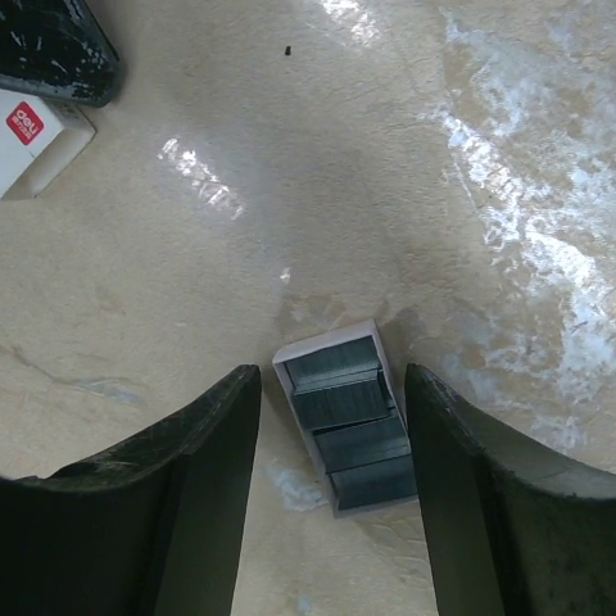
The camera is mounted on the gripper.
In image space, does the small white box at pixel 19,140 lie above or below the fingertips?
Above.

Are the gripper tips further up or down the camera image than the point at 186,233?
Down.

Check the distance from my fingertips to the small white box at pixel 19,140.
Approximately 10.7 centimetres.

